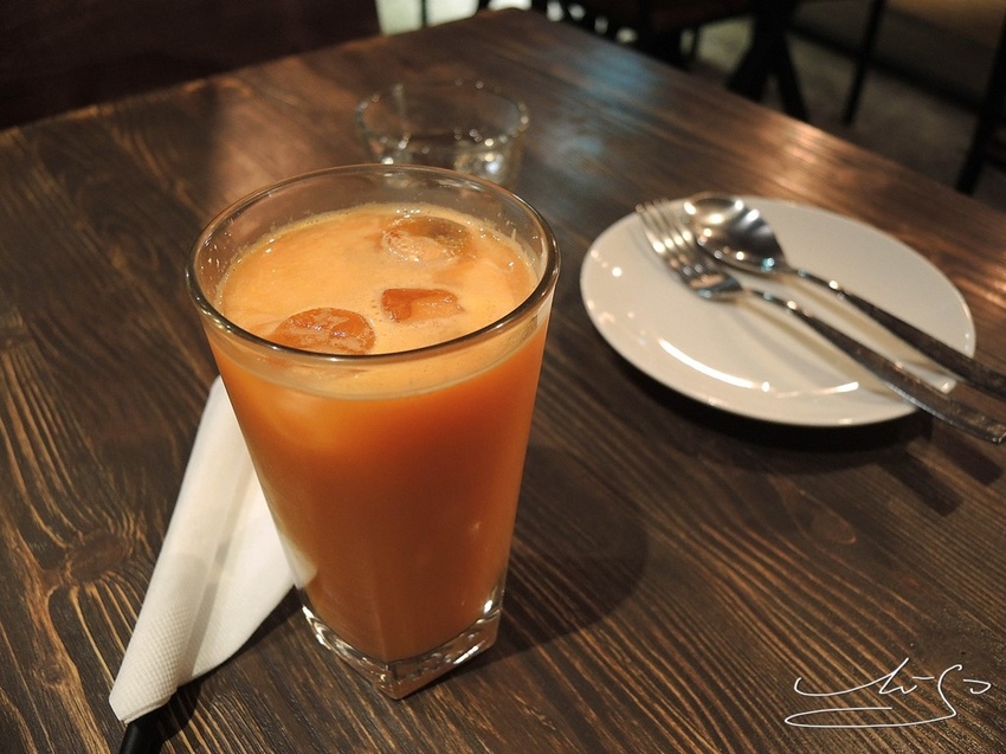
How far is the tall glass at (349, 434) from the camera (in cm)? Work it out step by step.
Endpoints: (388, 164), (388, 697)
Real size ≈ 15.7 cm
Size in pixels = 697 − 164 = 533 px
Focal length ≈ 810 px
Depth = focal length × real size ÷ size in pixels = 810 × 15.7 ÷ 533 = 23.9 cm
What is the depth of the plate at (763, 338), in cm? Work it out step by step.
Endpoints: (579, 266), (971, 351)
Real size ≈ 20.2 cm
Size in pixels = √((971 − 579)² + (351 − 266)²) = 401 px
Depth = focal length × real size ÷ size in pixels = 810 × 20.2 ÷ 401 = 40.8 cm
